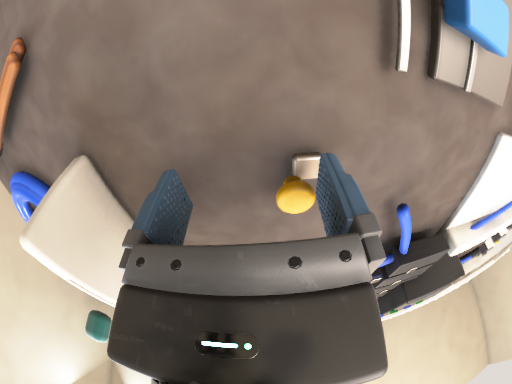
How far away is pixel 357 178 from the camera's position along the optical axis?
0.176 metres

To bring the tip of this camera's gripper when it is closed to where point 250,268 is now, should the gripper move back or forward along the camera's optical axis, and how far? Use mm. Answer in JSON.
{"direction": "back", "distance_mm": 70}

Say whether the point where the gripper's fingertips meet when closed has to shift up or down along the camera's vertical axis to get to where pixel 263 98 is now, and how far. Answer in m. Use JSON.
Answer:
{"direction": "up", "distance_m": 0.059}

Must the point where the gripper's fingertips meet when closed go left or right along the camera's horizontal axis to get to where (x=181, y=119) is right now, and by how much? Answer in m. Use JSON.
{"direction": "left", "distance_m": 0.053}

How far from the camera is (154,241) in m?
0.091

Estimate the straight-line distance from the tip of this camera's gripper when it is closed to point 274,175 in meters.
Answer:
0.050

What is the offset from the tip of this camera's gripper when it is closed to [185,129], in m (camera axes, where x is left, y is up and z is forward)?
(0.051, 0.043, 0.010)

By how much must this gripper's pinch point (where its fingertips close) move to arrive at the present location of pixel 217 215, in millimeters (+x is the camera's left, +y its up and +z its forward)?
(39, -34, 86)

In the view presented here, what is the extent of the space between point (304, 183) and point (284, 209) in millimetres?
28

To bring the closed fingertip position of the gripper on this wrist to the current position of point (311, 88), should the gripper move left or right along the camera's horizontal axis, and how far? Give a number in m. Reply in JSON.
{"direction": "right", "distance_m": 0.044}

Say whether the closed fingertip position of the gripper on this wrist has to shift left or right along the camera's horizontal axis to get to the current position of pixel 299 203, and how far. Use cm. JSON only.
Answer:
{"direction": "right", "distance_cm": 4.0}

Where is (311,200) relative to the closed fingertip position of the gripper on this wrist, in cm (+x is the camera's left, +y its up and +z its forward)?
(-4.9, -1.4, 1.7)

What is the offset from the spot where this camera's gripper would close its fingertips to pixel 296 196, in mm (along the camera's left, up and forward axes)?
(-36, -10, 14)

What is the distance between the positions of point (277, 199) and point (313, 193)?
2.9 centimetres

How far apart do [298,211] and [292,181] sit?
0.093 feet

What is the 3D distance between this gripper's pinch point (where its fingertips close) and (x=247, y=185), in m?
0.053

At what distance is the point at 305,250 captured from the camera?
2.47 inches

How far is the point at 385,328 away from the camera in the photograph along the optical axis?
40.51 inches

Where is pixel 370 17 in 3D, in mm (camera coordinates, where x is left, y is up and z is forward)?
(-76, 116, 74)

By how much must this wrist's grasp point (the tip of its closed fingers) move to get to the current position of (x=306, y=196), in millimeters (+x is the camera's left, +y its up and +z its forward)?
(-44, -10, 14)
